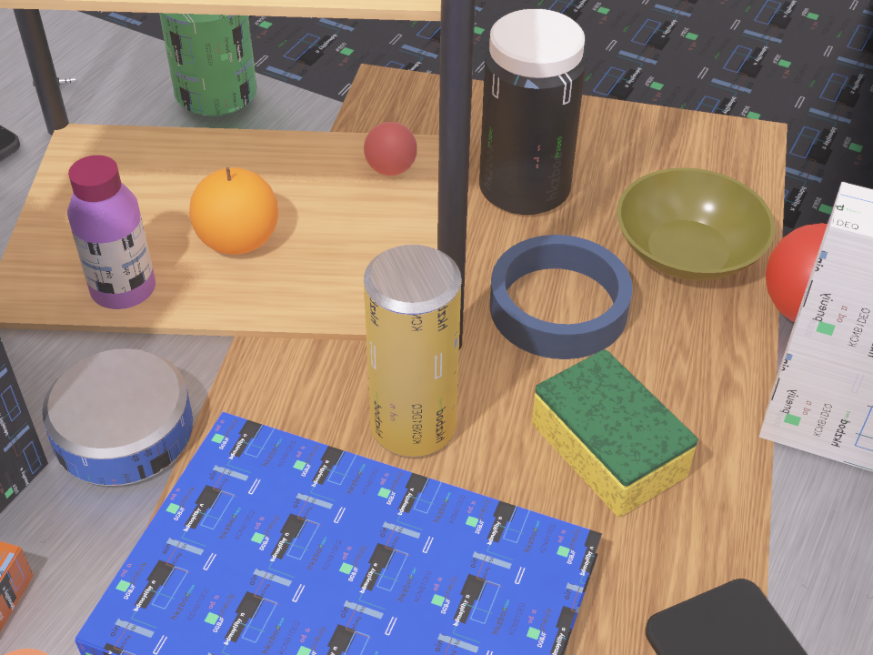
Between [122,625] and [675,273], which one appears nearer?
[122,625]

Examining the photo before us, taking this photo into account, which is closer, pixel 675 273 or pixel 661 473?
pixel 661 473

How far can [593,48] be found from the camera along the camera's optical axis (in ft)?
7.803

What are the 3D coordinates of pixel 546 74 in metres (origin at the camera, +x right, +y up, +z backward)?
(0.072, 0.166, -0.786)

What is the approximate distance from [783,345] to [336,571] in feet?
1.122

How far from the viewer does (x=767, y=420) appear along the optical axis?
727 mm

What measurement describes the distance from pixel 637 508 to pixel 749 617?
91mm

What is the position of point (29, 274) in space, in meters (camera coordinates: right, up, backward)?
(-0.280, 0.037, -0.824)

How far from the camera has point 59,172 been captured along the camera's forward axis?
89.8 cm

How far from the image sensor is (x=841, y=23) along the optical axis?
245.0cm

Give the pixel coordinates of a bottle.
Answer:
(109, 235)

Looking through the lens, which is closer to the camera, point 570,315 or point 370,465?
point 370,465

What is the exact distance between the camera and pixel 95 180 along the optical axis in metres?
0.736

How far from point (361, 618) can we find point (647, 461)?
184mm

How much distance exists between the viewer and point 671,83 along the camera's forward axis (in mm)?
2302

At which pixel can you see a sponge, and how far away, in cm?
[613, 431], 69.6 cm

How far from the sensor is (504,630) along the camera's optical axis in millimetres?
625

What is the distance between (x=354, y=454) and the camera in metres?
0.702

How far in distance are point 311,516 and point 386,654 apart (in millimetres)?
95
